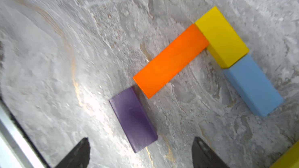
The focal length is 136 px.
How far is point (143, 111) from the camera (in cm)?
14.7
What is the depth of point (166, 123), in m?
0.161
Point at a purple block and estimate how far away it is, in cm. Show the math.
Pixel: (132, 117)
Edges: (121, 125), (146, 113)
Size in the image = √((146 - 121)² + (125 - 113)²) = 28 px
True size ≈ 2.9 cm
Distance = focal length × true size / size in the image = 136 × 2.9 / 28 = 14.1 cm
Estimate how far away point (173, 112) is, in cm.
16.2
